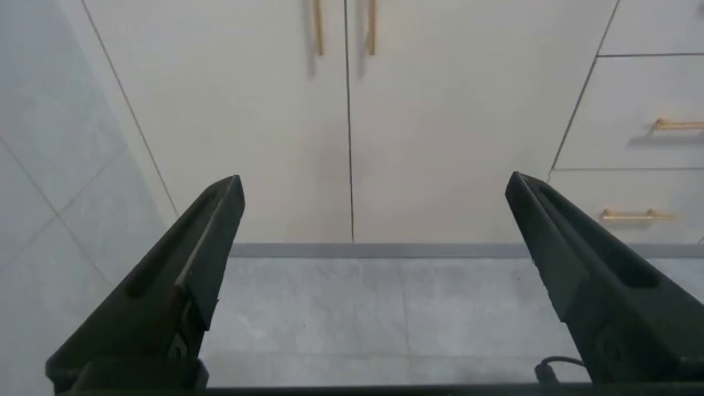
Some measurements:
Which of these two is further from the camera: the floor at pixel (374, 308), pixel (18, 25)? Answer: the floor at pixel (374, 308)
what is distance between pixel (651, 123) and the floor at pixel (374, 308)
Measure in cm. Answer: 65.9 cm
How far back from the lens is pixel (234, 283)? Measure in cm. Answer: 90.1 cm
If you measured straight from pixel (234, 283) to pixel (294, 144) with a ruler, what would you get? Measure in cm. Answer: 42.0 cm
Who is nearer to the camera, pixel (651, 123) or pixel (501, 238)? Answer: pixel (651, 123)
